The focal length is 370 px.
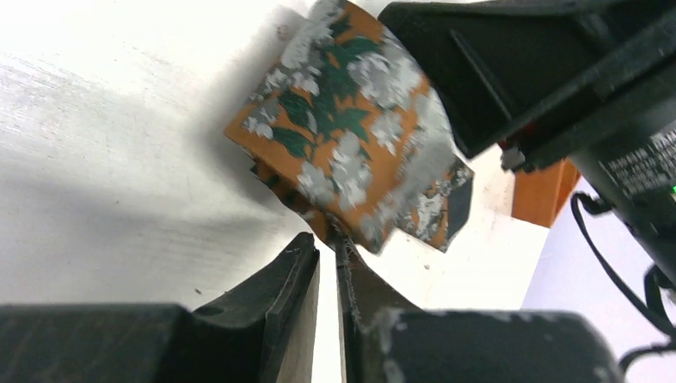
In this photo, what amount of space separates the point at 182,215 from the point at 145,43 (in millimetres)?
63

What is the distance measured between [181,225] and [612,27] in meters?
0.173

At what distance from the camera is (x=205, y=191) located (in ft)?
0.494

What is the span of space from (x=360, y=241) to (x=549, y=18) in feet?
0.362

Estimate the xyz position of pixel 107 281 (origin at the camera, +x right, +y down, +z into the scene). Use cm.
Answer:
(-8.2, 3.2, 13.1)

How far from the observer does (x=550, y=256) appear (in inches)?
29.92

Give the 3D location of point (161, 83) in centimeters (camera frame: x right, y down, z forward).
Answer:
(-6.1, -3.7, 12.8)

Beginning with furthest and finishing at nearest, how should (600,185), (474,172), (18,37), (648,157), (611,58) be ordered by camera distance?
(474,172) > (600,185) > (648,157) > (611,58) > (18,37)

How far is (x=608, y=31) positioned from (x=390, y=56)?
7.6 cm

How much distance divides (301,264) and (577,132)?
124mm

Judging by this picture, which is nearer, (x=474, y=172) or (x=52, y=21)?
(x=52, y=21)

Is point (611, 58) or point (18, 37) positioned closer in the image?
point (18, 37)

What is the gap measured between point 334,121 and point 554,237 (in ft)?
2.591

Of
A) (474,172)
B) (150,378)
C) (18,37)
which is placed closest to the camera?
(150,378)

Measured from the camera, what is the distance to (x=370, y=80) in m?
0.130

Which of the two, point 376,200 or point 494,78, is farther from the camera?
point 494,78

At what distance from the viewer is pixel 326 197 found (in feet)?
0.414

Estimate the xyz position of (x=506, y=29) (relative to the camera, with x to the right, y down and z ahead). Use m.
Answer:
(0.068, -0.065, 0.151)

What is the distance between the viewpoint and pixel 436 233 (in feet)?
1.008

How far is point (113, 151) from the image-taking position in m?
0.122

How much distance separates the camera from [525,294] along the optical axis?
28.04 inches

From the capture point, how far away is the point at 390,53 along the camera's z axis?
13.3 centimetres

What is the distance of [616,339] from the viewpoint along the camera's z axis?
668 millimetres
